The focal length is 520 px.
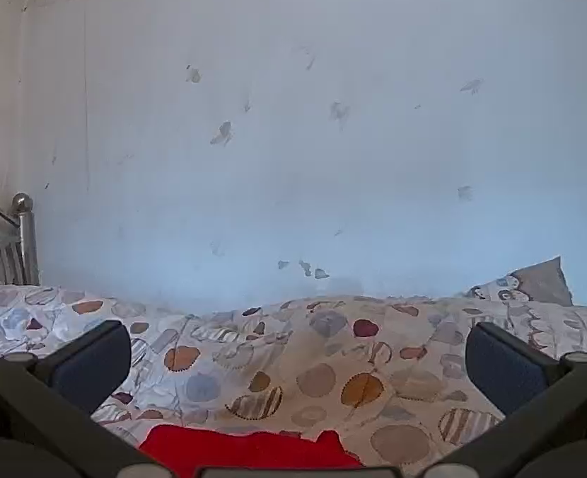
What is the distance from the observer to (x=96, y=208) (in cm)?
196.2

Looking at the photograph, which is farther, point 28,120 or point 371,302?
point 28,120

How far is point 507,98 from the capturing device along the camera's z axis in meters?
1.543

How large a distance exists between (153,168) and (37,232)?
638 mm

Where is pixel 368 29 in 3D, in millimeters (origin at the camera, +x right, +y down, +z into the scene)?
(251, -698, 1651)

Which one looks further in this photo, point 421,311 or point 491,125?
point 491,125

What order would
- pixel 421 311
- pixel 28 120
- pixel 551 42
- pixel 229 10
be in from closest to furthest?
pixel 421 311 → pixel 551 42 → pixel 229 10 → pixel 28 120

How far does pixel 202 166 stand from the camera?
1.830 m

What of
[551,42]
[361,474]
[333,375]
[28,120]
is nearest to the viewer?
[361,474]

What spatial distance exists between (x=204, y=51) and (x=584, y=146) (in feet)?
4.462

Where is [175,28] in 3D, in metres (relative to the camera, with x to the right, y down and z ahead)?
(-0.448, -0.787, 1.838)

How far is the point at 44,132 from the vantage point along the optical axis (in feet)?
6.638

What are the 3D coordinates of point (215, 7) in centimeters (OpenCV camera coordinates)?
(-29.1, -84.8, 179.1)

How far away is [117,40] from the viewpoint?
6.263 ft

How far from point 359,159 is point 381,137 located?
0.101 metres

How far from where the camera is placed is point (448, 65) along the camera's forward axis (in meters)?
1.587

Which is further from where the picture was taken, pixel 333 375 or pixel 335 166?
pixel 335 166

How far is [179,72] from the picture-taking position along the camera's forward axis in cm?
184.0

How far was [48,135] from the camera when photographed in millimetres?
2018

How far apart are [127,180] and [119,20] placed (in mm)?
659

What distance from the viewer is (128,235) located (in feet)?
6.321

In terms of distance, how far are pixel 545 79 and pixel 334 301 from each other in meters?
1.100

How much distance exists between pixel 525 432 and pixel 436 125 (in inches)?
64.91
